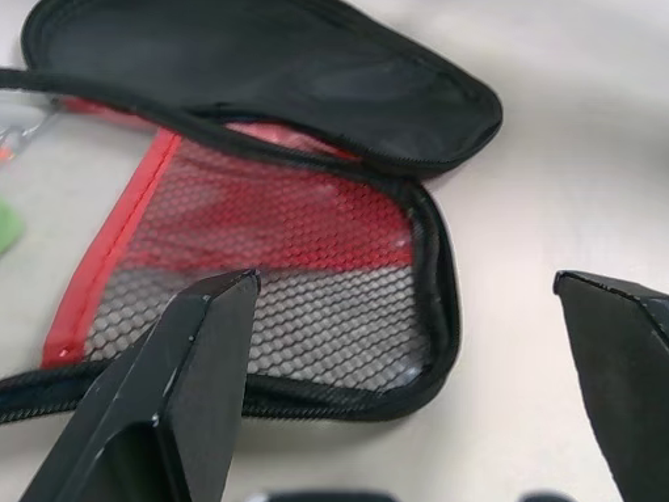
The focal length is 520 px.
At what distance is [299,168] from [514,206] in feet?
0.304

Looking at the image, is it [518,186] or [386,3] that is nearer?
[518,186]

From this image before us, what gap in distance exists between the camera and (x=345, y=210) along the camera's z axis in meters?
0.205

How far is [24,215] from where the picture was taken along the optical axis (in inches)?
8.03

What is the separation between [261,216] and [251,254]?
0.020m

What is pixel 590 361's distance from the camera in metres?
0.089

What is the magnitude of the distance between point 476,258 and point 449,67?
13.8cm

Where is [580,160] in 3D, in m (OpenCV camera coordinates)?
(0.118, -0.043, 0.240)

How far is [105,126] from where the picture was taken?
24.4 centimetres

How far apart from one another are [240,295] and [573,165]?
0.199m

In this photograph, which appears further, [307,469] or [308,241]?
[308,241]

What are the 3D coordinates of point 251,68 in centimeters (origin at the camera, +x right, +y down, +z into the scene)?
(-4.5, -10.0, 28.4)

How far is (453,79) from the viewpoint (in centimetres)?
27.9

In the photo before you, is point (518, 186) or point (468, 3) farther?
point (468, 3)

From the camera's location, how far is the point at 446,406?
0.506 ft

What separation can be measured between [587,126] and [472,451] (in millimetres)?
190

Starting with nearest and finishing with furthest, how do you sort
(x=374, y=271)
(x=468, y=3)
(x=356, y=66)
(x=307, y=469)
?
(x=307, y=469)
(x=374, y=271)
(x=356, y=66)
(x=468, y=3)

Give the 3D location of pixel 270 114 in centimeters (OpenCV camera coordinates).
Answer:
(-2.7, -5.9, 22.7)

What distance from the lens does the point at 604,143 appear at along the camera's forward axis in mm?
249

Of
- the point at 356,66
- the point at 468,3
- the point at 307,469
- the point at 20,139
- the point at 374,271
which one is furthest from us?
the point at 468,3

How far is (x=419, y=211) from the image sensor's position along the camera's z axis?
20.3 centimetres

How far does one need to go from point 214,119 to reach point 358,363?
0.132 meters

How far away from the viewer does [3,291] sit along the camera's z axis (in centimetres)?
18.0
